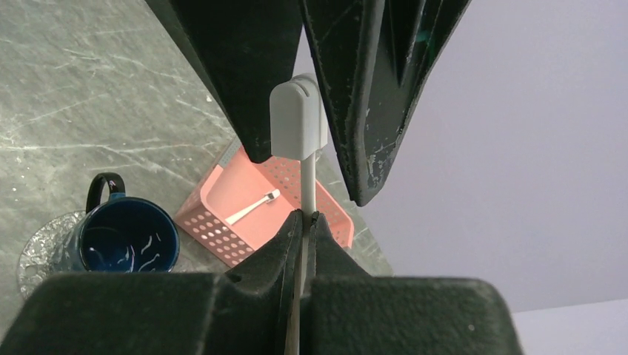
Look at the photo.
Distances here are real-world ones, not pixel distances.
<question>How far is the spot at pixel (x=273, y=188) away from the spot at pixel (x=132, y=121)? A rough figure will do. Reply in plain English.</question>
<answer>Taking depth into account, the spot at pixel (x=273, y=188) and the spot at pixel (x=132, y=121) are 264 mm apart.</answer>
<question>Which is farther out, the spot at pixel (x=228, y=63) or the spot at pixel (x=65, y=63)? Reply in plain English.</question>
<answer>Measured from the camera, the farther of the spot at pixel (x=228, y=63) and the spot at pixel (x=65, y=63) is the spot at pixel (x=65, y=63).</answer>
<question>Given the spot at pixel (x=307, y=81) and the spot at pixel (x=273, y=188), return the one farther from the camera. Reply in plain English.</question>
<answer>In this photo, of the spot at pixel (x=307, y=81) and the spot at pixel (x=273, y=188), the more distant one is the spot at pixel (x=273, y=188).</answer>
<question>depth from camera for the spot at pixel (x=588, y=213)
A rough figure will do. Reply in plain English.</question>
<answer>The spot at pixel (x=588, y=213) appears at a camera distance of 658 mm.</answer>
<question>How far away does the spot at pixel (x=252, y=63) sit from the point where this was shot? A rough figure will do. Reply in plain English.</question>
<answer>The spot at pixel (x=252, y=63) has a depth from the camera of 123 mm.</answer>
